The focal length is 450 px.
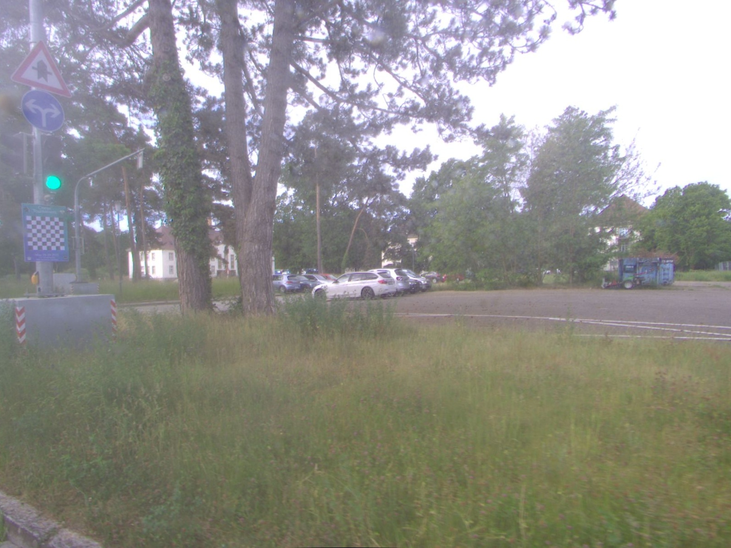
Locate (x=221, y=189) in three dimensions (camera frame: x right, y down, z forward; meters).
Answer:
(-13.03, -7.32, 40.20)

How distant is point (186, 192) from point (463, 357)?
6.88m

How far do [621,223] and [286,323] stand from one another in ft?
71.2

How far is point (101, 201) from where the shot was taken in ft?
199

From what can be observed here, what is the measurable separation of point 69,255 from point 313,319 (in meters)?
4.07

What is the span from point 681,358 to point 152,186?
205 feet

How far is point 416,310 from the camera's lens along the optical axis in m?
13.9

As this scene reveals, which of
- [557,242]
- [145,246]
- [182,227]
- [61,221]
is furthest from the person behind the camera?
[145,246]

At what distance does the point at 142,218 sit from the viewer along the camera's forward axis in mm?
70850

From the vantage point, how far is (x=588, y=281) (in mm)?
27007

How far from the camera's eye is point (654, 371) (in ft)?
14.4

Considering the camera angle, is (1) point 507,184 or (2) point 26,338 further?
(1) point 507,184

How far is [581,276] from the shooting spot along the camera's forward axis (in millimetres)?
27038

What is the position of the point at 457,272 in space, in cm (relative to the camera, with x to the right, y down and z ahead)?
(575, -8, 2867)

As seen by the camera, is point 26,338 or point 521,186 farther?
point 521,186

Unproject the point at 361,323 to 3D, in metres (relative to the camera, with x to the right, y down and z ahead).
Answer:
(-0.09, 0.83, 7.83)

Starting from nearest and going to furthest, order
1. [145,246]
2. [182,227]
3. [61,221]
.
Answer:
1. [61,221]
2. [182,227]
3. [145,246]

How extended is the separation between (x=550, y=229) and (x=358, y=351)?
2256 centimetres

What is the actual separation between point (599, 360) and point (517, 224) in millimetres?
22751

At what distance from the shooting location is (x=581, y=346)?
653 centimetres

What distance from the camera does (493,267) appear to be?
98.5 ft

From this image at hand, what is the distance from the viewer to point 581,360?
18.4 feet

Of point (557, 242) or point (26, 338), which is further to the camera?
point (557, 242)
